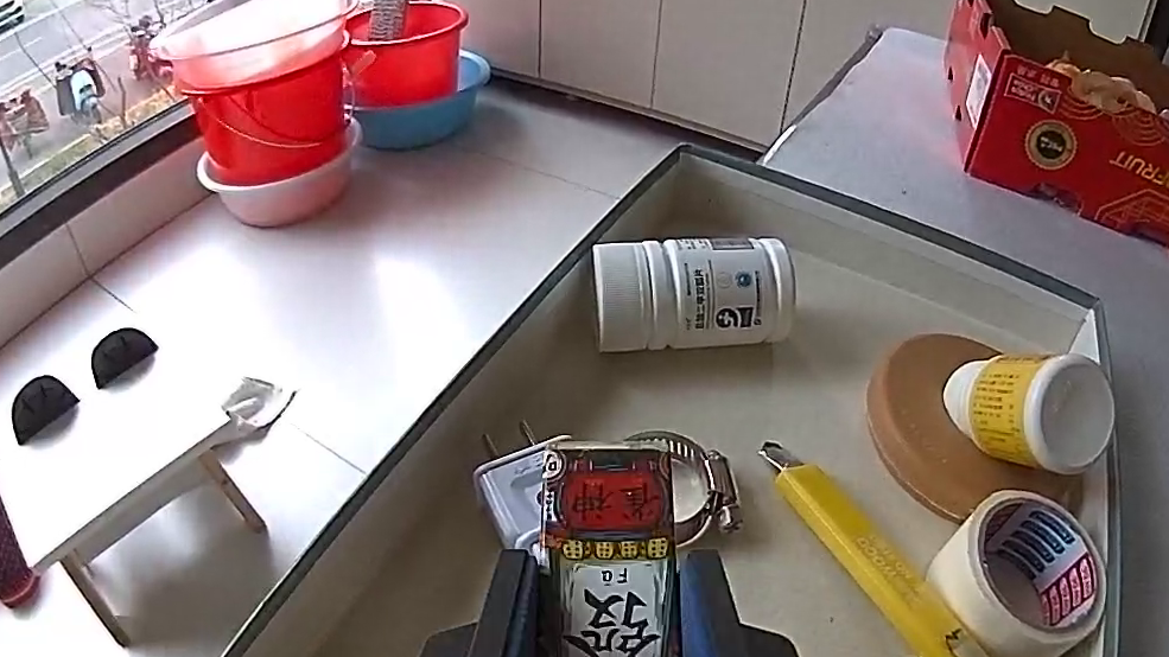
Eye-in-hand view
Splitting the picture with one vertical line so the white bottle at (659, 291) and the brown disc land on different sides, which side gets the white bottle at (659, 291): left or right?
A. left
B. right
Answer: A
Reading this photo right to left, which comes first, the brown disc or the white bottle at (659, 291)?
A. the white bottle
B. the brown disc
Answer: B
